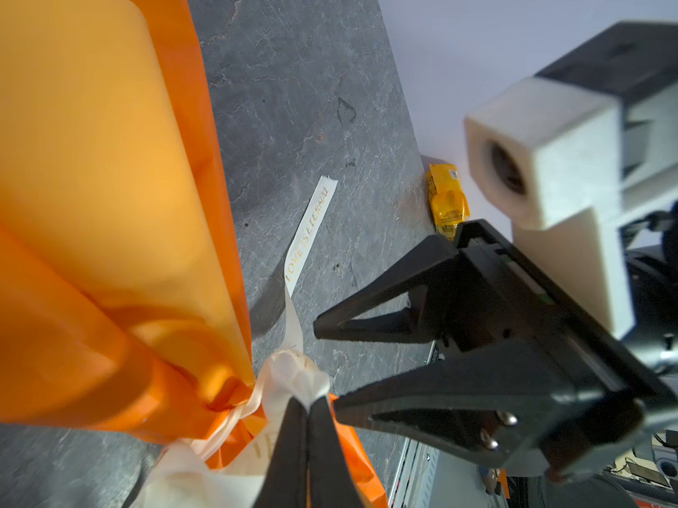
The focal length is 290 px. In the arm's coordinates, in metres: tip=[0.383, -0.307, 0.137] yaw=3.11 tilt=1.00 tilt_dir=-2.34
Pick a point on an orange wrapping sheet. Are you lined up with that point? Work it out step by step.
Orange wrapping sheet: at (68, 304)
Going straight down, the gripper lands at: (202, 384)
Error right in the image ≈ -0.059 m
Error up in the image ≈ 0.033 m
Image right, in the arm's axes = (cos(yaw), sin(yaw)) = (cos(3.11), sin(3.11)) = (-1.000, 0.032)
Image up, in the arm's axes = (-sin(yaw), cos(yaw)) = (-0.032, -1.000)
Move = error right × image right + error up × image up = -0.059 × (-1.000, 0.032) + 0.033 × (-0.032, -1.000) = (0.058, -0.035) m
New position = tip + move = (0.383, -0.307) + (0.058, -0.035) = (0.441, -0.342) m
Length of the move = √(0.058² + (-0.035)²) = 0.068 m
Lined up (within 0.02 m)? 0.068 ≥ 0.02, so no
